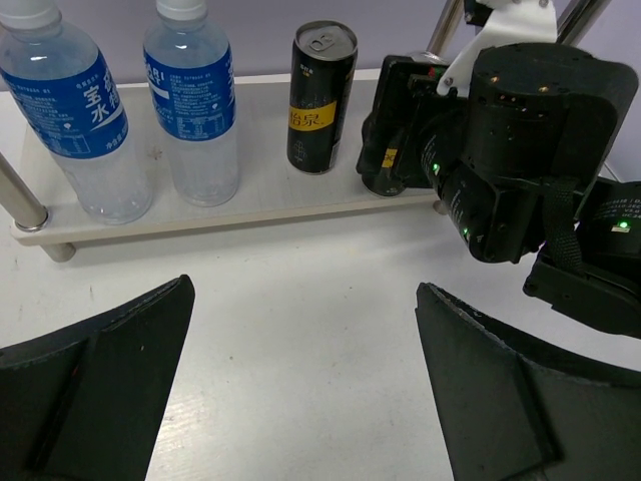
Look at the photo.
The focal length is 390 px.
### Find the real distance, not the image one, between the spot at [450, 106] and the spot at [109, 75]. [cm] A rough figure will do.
~25 centimeters

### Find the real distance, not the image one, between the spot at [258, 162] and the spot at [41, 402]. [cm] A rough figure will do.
~39 centimeters

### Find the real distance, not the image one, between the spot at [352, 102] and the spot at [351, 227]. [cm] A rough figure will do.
~17 centimeters

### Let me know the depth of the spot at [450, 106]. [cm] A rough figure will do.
~29 centimeters

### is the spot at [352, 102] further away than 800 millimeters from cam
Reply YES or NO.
NO

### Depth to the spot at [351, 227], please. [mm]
~491 millimeters

